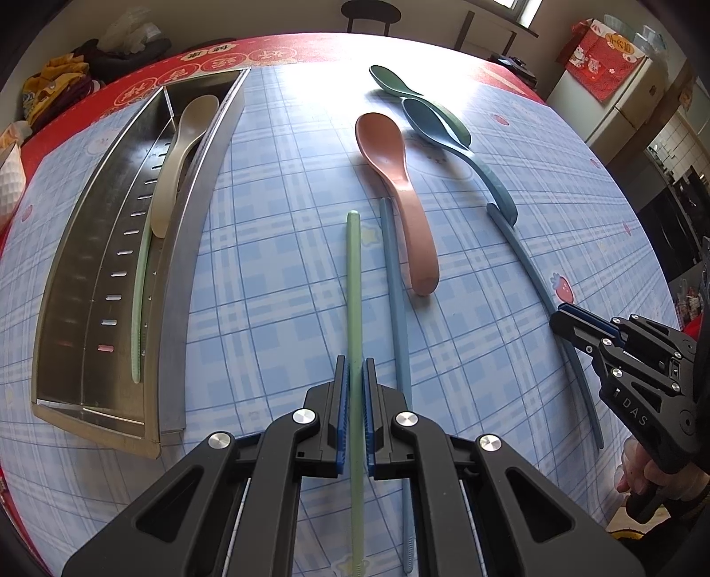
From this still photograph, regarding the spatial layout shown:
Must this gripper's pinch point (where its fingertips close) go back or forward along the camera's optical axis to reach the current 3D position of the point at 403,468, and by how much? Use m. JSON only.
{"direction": "back", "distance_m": 0.064}

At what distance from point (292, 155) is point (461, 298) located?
15.4 centimetres

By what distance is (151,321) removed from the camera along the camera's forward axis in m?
0.085

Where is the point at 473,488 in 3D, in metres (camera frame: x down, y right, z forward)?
(0.057, 0.035, 0.060)

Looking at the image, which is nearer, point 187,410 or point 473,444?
point 473,444

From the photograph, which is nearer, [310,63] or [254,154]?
[254,154]

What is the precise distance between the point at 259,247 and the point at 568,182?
0.367 meters

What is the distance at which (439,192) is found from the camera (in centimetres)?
18.7

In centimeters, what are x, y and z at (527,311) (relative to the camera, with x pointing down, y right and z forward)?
(1.1, 12.0, 16.0)

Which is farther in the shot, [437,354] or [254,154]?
[254,154]

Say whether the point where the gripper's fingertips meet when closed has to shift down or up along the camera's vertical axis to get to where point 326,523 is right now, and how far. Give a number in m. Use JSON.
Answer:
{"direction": "down", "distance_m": 0.076}

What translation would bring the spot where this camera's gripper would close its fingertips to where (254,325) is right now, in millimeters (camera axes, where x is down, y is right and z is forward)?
(-20, -49, 1)

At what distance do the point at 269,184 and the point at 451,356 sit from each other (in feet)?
0.511

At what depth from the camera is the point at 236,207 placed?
0.156 metres

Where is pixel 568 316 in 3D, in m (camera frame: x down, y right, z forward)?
(0.014, 0.147, 0.144)

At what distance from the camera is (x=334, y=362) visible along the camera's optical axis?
0.131m

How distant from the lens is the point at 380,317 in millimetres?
143

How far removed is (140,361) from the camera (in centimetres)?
11.1

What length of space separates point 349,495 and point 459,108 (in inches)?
15.00

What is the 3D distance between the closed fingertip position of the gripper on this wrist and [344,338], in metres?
0.015

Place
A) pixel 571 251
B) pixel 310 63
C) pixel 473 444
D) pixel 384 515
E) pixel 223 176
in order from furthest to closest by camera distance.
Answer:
pixel 310 63 → pixel 571 251 → pixel 223 176 → pixel 384 515 → pixel 473 444

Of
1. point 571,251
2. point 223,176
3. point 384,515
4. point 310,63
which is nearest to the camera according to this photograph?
point 384,515

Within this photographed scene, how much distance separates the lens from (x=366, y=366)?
0.114 meters

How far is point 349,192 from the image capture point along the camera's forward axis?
0.566 ft

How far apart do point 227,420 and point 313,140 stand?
0.200m

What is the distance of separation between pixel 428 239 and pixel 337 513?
5.99 inches

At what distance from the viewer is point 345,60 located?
0.277 meters
